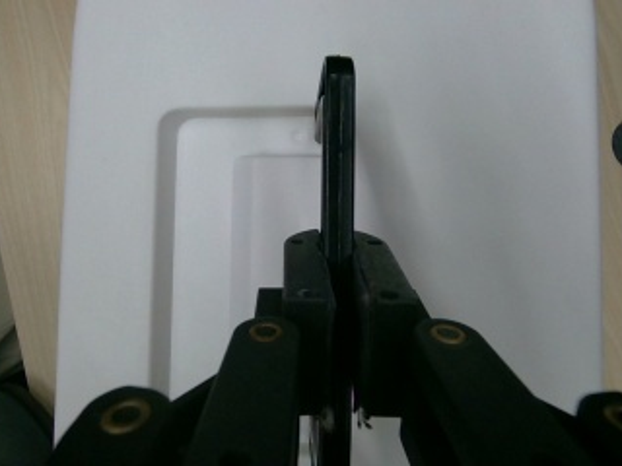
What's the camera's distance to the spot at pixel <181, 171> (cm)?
Roughly 14.8 centimeters

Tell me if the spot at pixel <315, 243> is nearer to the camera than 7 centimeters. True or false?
False

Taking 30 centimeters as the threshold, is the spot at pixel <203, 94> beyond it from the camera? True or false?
False

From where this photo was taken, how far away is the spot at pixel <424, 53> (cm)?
Roughly 13.6 centimeters

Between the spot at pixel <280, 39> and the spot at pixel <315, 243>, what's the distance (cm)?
Roughly 7.5 centimeters

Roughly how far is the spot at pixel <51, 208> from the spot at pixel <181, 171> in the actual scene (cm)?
Roughly 23.7 centimeters

